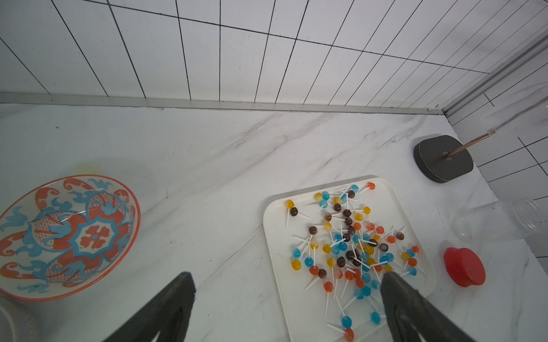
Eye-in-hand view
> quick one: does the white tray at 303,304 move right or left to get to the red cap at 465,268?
right
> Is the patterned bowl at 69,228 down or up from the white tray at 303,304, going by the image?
up
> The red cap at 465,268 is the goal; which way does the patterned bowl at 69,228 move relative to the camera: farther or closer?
farther
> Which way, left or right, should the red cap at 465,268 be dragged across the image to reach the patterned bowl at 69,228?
left
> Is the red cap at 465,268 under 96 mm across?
Yes.
